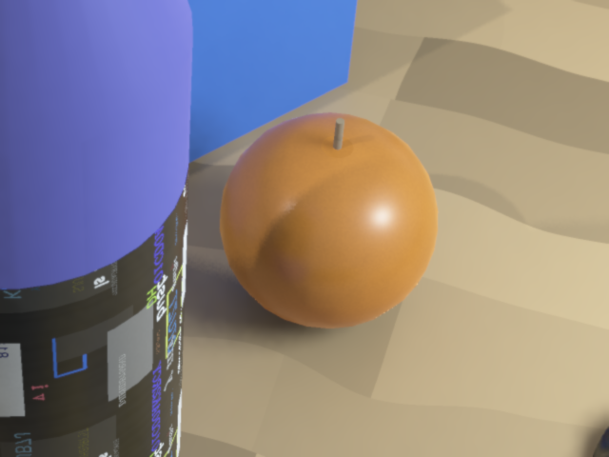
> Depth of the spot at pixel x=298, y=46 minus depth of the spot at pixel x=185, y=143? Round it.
I'd say 23 centimeters.
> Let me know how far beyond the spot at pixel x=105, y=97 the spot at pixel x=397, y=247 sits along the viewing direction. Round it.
The spot at pixel x=397, y=247 is 18 centimeters farther back.
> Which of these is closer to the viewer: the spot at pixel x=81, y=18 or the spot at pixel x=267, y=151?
The spot at pixel x=81, y=18 is closer.
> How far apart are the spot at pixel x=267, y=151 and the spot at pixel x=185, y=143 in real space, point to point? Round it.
About 16 centimeters apart.
